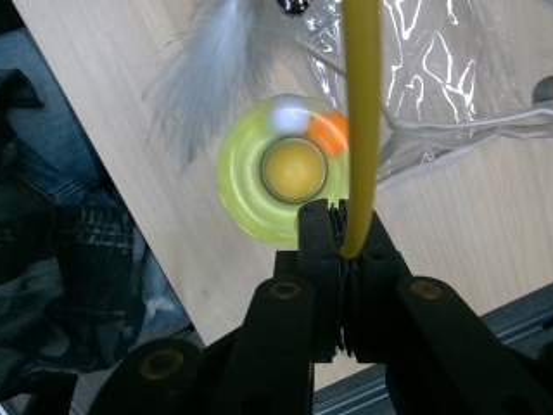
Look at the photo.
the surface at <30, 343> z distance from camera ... 433 millimeters.
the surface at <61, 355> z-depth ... 451 millimeters.
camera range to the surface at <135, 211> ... 433 millimeters.
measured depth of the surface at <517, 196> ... 463 millimeters.
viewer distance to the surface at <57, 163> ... 457 millimeters.
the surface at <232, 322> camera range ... 475 millimeters.
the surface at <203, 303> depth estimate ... 465 millimeters.
